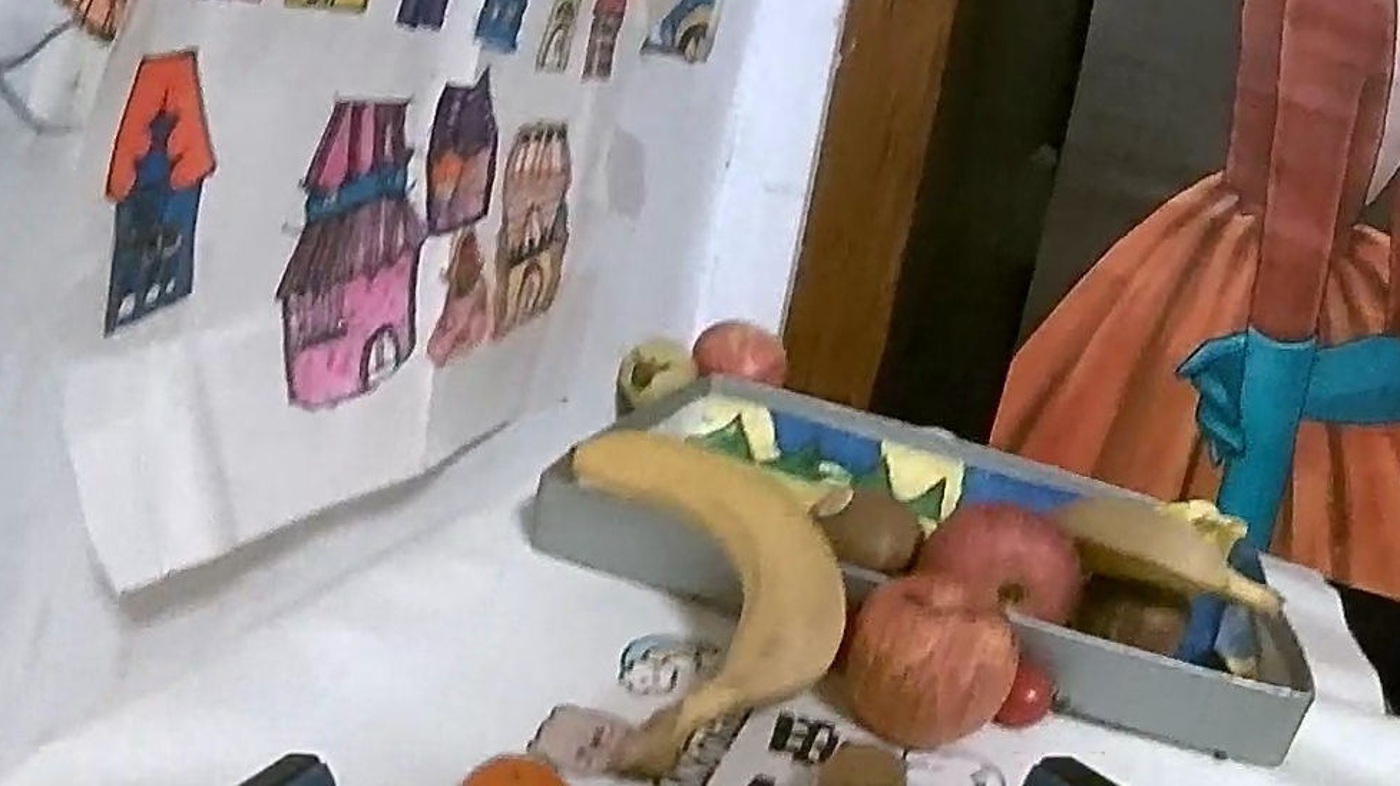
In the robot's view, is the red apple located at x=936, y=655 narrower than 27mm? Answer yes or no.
No.
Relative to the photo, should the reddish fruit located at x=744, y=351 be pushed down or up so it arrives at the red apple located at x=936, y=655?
down
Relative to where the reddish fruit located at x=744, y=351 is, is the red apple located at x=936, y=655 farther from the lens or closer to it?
closer
